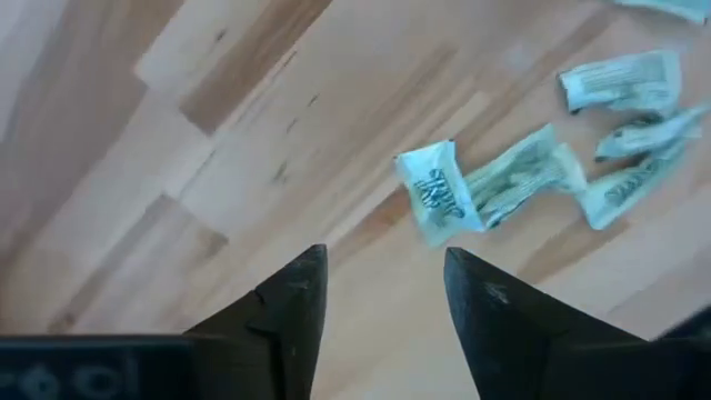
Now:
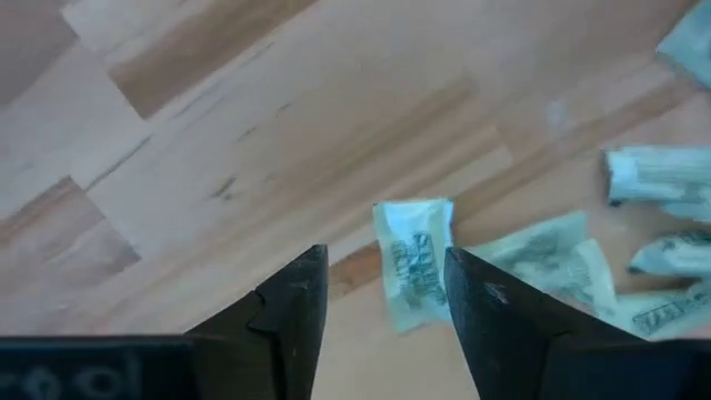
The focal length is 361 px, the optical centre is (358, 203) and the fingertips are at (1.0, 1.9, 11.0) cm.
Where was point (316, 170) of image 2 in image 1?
[346, 142]
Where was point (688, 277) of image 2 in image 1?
[639, 154]
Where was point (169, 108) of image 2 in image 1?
[226, 123]
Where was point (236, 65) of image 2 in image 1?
[271, 77]
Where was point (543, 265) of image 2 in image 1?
[530, 171]
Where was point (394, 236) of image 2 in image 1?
[415, 177]
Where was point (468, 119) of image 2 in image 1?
[451, 77]
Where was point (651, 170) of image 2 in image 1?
[594, 82]
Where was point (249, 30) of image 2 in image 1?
[276, 48]
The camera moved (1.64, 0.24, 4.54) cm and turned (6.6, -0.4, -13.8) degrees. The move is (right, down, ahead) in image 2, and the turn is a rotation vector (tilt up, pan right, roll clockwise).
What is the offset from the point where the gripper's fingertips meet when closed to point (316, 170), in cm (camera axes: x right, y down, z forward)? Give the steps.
In image 1: (346, 142)
Lens distortion: small
With the camera's turn undone = (346, 142) rotated by (-6.6, 0.4, 13.8) degrees = (358, 183)
Parallax in x = 358 − 316 = 42 px
Pixels from centre = 358 − 358 = 0 px
Depth = (focal length × move right − pixels from centre × move ahead) / parallax = (361 × 1.64 − 0 × 4.54) / 42 = (592.04 − 0) / 42 = 592.04 / 42 = 14.1 cm
Right of the camera = (x − centre x) × depth / focal length = (316 − 358) × 14.1 / 361 = -1.6 cm
Down from the camera = (y − centre y) × depth / focal length = (170 − 203) × 14.1 / 361 = -1.3 cm
Offset = (right, down, depth) − fingertips = (-1.6, -1.3, 14.1) − (1.0, 1.9, 11.0) = (-2.6, -3.2, 3.1) cm
Would the fingertips close on that exact spot? no
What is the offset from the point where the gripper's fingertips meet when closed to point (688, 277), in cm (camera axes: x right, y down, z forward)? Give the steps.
In image 1: (639, 154)
Lens distortion: small
With the camera's turn undone = (639, 154) rotated by (-6.6, 0.4, 13.8) degrees = (642, 264)
Parallax in x = 642 − 688 = -46 px
Pixels from centre = 642 − 358 = 284 px
Depth = (focal length × move right − pixels from centre × move ahead) / parallax = (361 × 1.64 − 284 × 4.54) / (-46) = (592.04 − 1289.36) / (-46) = -697.32 / (-46) = 15.2 cm
Right of the camera ≈ 14.1 cm
Down from the camera ≈ 3.2 cm
Offset = (right, down, depth) − fingertips = (14.1, 3.2, 15.2) − (1.0, 1.9, 11.0) = (13.1, 1.3, 4.2) cm
Would the fingertips close on that exact spot? no
